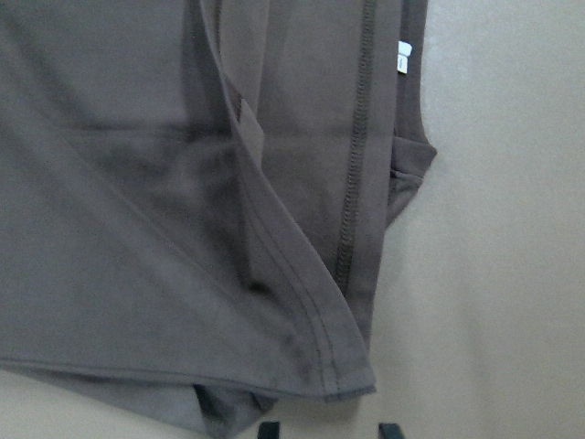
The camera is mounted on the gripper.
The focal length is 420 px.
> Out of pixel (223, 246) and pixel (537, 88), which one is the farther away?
pixel (537, 88)
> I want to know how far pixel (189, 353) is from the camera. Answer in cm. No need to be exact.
about 19 centimeters
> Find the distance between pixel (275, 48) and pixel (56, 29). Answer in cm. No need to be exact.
about 12 centimeters
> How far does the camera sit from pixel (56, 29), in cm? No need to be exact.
about 23 centimeters
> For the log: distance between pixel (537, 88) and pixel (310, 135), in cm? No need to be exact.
about 13 centimeters
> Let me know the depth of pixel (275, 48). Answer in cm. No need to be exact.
about 24 centimeters
